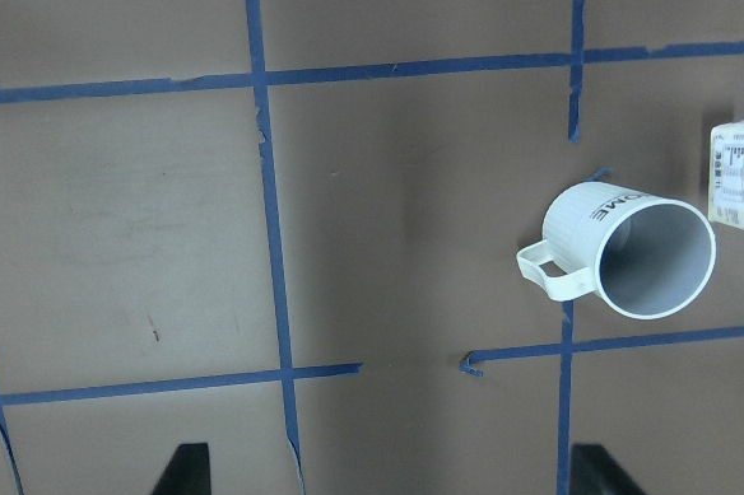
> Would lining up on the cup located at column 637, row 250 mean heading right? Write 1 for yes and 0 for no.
1
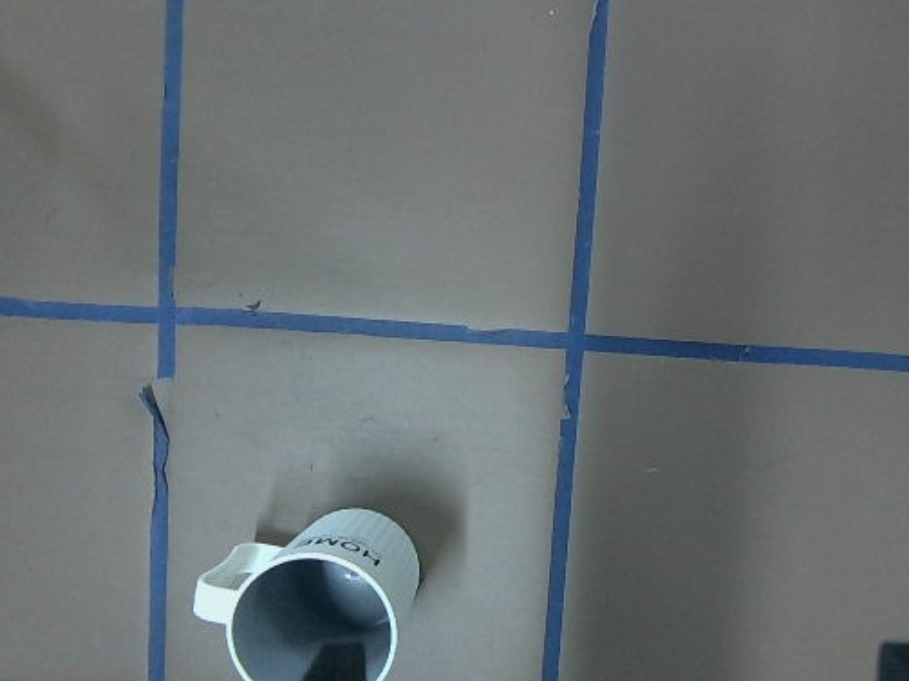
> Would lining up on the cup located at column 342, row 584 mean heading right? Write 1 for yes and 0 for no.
0
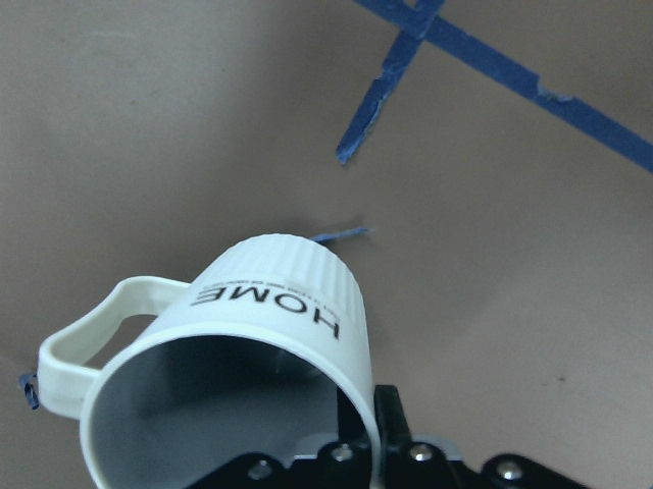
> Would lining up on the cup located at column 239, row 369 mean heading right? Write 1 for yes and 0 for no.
0
